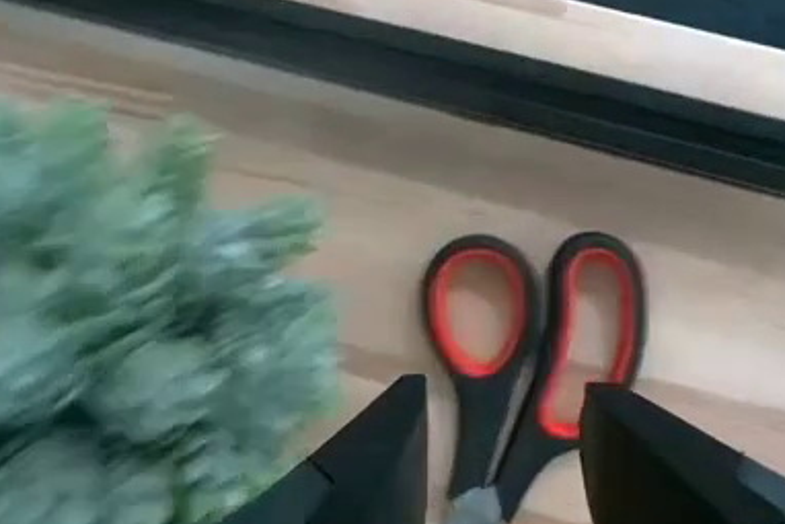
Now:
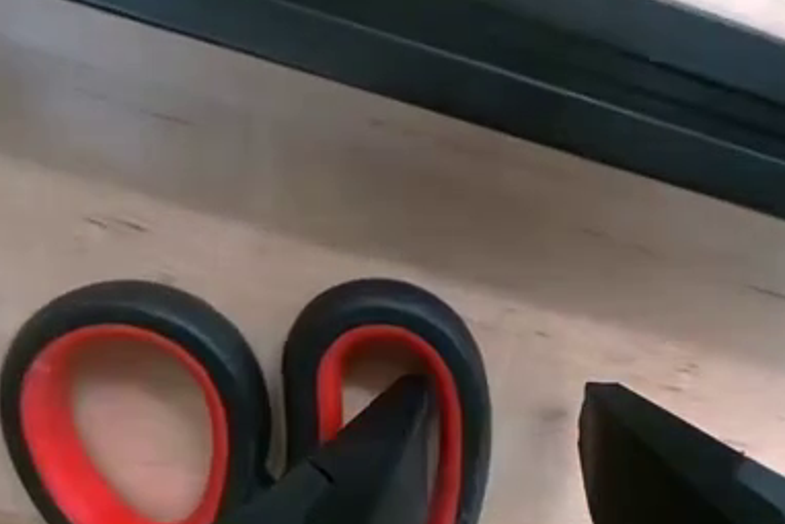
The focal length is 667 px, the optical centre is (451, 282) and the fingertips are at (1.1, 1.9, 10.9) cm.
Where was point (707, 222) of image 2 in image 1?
out of view
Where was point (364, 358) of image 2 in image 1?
[590, 267]
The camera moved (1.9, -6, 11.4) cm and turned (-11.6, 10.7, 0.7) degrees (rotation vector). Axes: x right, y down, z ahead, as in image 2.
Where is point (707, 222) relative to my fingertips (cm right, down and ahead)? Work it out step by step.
Same point in image 1: out of view, so can't triangulate
Depth by eye ≈ 9.2 cm
Right of the camera = (x − centre x) × depth / focal length = (707 − 451) × 9.2 / 667 = 3.5 cm
Down from the camera = (y − centre y) × depth / focal length = (222 − 282) × 9.2 / 667 = -0.8 cm
Offset = (right, down, depth) − fingertips = (3.5, -0.8, 9.2) − (1.1, 1.9, 10.9) = (2.4, -2.7, -1.7) cm
Would closing now pinch that exact spot? no
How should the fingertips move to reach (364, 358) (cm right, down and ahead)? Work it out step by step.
Same point in image 1: (590, 267)
Lens distortion: small
With the camera's turn undone = (590, 267) rotated by (11.6, -10.7, -0.7) degrees = (464, 130)
Disparity in y = 130 − 358 = -228 px
Pixels from centre = 130 − 282 = -152 px
Depth = (focal length × move down − pixels from centre × move ahead) / disparity = (667 × (-6) − (-152) × 11.4) / (-228) = (-4002 − (-1732.8)) / (-228) = -2269.2 / (-228) = 10.0 cm
Right of the camera = (x − centre x) × depth / focal length = (364 − 451) × 10.0 / 667 = -1.3 cm
Down from the camera = (y − centre y) × depth / focal length = (358 − 282) × 10.0 / 667 = 1.1 cm
Offset = (right, down, depth) − fingertips = (-1.3, 1.1, 10.0) − (1.1, 1.9, 10.9) = (-2.4, -0.8, -0.9) cm
Would closing now pinch that exact spot? maybe
